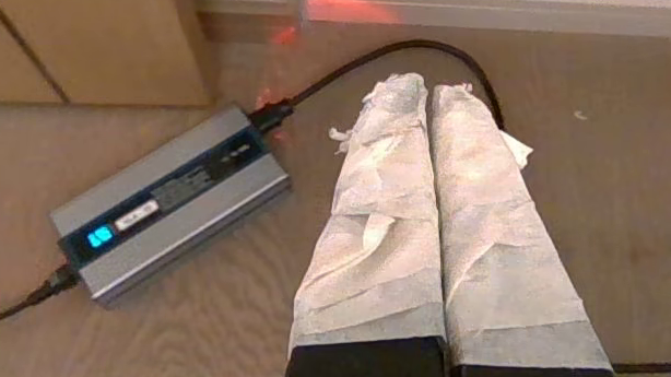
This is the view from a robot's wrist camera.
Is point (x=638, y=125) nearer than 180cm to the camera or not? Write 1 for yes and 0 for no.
1
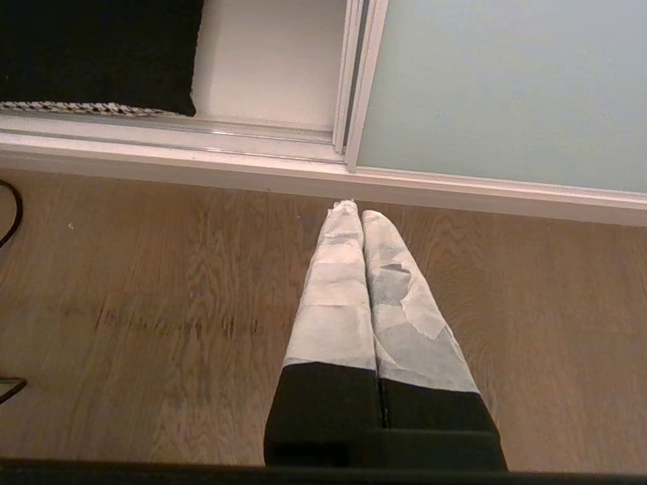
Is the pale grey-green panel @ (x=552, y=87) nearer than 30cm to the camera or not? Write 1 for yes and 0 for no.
0
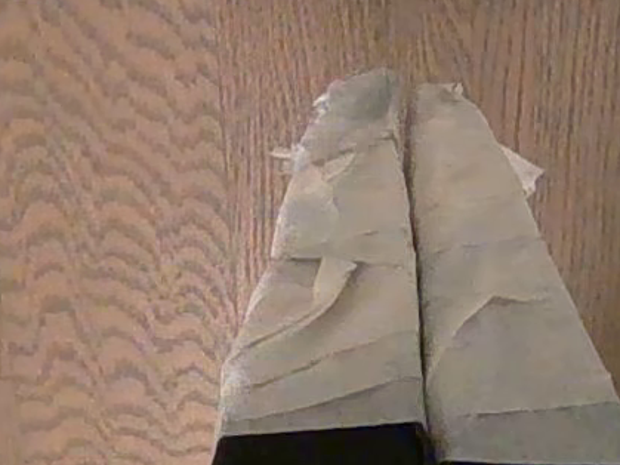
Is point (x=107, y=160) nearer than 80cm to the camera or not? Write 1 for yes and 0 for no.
1
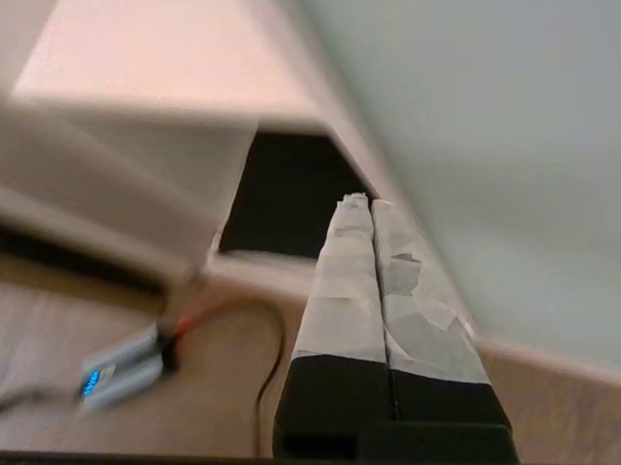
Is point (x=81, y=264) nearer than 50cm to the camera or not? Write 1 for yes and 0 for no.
0
